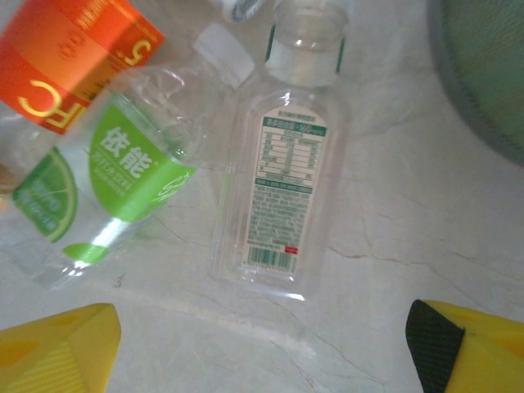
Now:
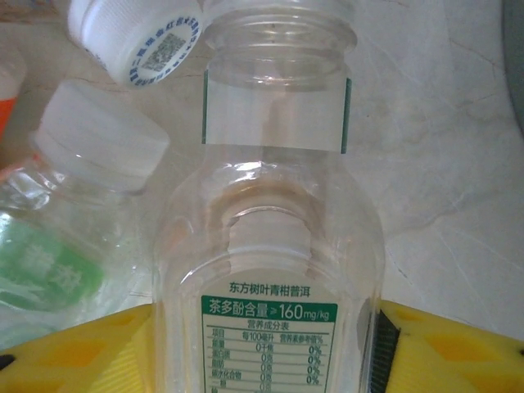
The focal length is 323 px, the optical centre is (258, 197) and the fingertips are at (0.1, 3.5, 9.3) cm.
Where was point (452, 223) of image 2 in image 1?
[398, 130]
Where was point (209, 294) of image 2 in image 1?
[267, 116]
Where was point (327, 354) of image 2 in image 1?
[319, 153]
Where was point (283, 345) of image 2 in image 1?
[298, 145]
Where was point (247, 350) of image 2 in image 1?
[281, 146]
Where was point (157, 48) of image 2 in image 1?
[245, 3]
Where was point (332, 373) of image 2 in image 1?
[320, 164]
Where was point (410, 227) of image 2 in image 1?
[373, 132]
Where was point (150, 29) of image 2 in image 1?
out of view
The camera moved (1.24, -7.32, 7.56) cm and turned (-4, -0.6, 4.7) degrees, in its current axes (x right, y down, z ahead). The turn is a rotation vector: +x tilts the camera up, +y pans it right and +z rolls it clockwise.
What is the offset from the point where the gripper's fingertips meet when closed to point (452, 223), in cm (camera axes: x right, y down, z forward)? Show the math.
In image 1: (398, 130)
Lens distortion: small
Corrected for the turn = (398, 130) rotated by (4, 0.6, -4.7) degrees = (398, 94)
Parallax in y = 94 − 223 = -129 px
Pixels from centre = 94 − 197 = -103 px
Depth = (focal length × move down − pixels from centre × move ahead) ÷ parallax = (323 × (-7.32) − (-103) × 7.56) ÷ (-129) = (-2364.36 − (-778.68)) ÷ (-129) = -1585.68 ÷ (-129) = 12.3 cm
Right of the camera = (x − centre x) × depth ÷ focal length = (452 − 258) × 12.3 ÷ 323 = 7.4 cm
Down from the camera = (y − centre y) × depth ÷ focal length = (223 − 197) × 12.3 ÷ 323 = 1.0 cm
Offset = (right, down, depth) − fingertips = (7.4, 1.0, 12.3) − (0.1, 3.5, 9.3) = (7.3, -2.5, 3.0) cm
Is that point where the fingertips would close? no
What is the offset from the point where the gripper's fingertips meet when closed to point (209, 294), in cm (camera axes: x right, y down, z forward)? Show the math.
In image 1: (267, 116)
Lens distortion: small
Corrected for the turn = (267, 116) rotated by (4, 0.6, -4.7) degrees = (263, 91)
Parallax in y = 91 − 294 = -203 px
Pixels from centre = 91 − 197 = -106 px
Depth = (focal length × move down − pixels from centre × move ahead) ÷ parallax = (323 × (-7.32) − (-106) × 7.56) ÷ (-203) = (-2364.36 − (-801.36)) ÷ (-203) = -1563 ÷ (-203) = 7.7 cm
Right of the camera = (x − centre x) × depth ÷ focal length = (209 − 258) × 7.7 ÷ 323 = -1.2 cm
Down from the camera = (y − centre y) × depth ÷ focal length = (294 − 197) × 7.7 ÷ 323 = 2.3 cm
Offset = (right, down, depth) − fingertips = (-1.2, 2.3, 7.7) − (0.1, 3.5, 9.3) = (-1.3, -1.2, -1.6) cm
Is that point where the fingertips would close? maybe
